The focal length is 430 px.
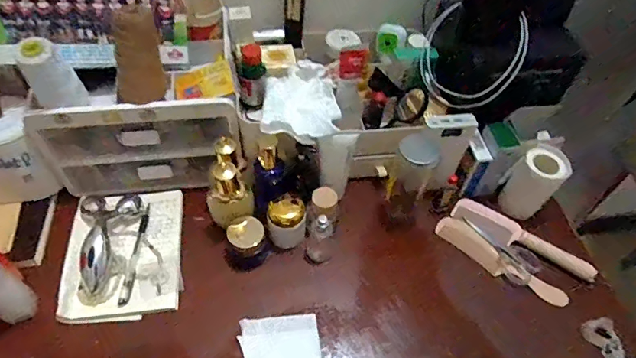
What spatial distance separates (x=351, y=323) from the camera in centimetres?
60.0

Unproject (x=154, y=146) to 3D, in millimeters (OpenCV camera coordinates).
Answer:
(-243, -48, 643)

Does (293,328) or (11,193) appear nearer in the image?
(293,328)

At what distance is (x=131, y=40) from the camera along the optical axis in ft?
1.798

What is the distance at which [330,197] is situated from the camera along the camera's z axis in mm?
635

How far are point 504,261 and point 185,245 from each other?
0.482m

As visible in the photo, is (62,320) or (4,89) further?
(4,89)

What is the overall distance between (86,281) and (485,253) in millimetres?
576

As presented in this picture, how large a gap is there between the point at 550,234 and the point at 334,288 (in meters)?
0.359

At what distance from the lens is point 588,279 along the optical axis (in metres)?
0.633

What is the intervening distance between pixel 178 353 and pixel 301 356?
0.542ft

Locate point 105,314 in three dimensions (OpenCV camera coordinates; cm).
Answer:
(-28.3, 18.1, 57.7)

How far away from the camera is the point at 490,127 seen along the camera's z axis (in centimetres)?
67.0

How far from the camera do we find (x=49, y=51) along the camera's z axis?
1.734 ft

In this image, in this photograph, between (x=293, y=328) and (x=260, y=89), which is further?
(x=260, y=89)

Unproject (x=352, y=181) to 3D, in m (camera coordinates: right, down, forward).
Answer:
(0.056, 0.004, 0.707)

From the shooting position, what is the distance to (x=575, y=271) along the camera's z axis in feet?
2.105

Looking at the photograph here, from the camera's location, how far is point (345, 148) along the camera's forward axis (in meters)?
0.623

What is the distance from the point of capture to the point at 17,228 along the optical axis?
646 millimetres

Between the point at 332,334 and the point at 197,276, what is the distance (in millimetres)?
208

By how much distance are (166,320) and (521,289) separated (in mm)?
508
